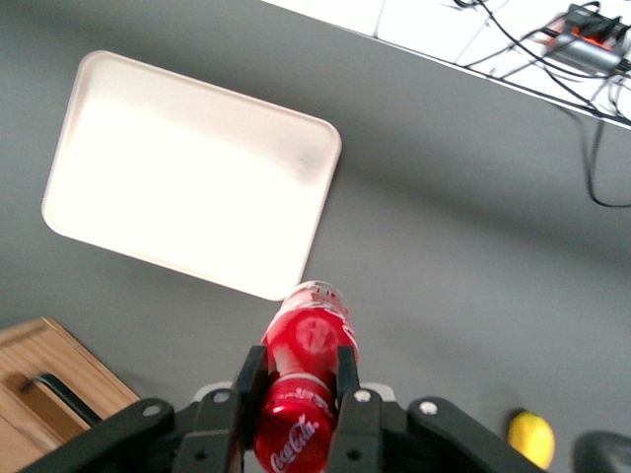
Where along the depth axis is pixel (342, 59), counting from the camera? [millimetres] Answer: approximately 536 millimeters
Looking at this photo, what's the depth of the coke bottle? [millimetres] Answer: approximately 141 millimeters
